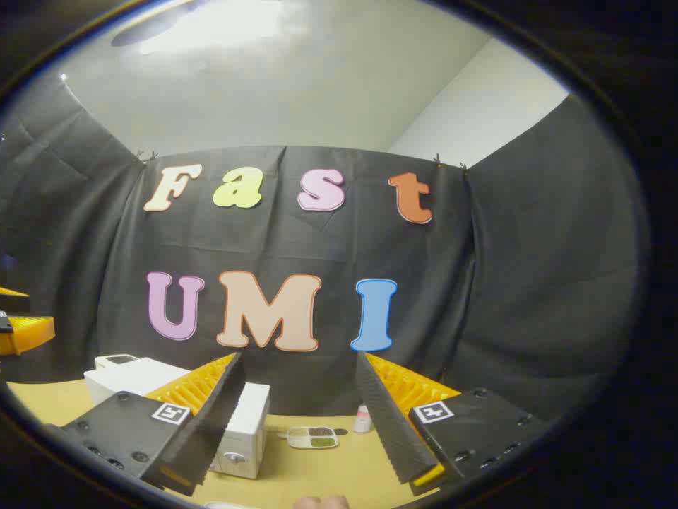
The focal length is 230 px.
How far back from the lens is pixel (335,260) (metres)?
That's 0.820 m.

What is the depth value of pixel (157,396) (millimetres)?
Estimated at 59 mm.

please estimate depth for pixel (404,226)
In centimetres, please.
It's roughly 89.1 cm from the lens.

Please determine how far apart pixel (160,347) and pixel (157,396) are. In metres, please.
Best guess: 0.886 m.

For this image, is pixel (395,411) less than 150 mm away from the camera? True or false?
True

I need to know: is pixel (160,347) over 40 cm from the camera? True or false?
True

